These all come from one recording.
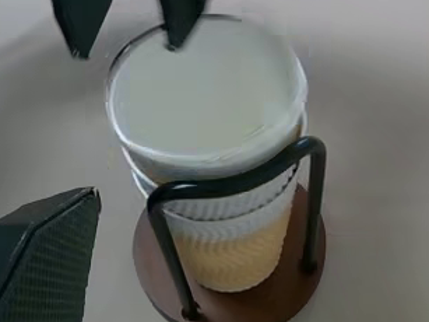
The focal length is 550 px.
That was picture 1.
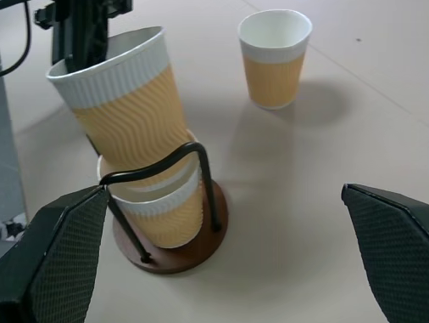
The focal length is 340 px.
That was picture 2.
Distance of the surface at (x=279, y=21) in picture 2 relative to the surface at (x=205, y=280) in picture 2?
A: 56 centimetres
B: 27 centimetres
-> B
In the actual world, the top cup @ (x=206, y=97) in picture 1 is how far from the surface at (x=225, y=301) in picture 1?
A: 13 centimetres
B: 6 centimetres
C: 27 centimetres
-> A
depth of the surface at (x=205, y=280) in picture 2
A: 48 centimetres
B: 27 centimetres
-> B
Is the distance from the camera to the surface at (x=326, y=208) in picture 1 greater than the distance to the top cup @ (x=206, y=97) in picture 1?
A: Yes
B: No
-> A
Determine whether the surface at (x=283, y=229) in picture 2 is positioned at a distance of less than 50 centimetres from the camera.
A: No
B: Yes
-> B
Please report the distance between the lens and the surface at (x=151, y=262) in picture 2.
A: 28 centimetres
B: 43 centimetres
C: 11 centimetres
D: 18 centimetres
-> A
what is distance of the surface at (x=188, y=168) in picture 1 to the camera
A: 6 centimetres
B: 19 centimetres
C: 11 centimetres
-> B
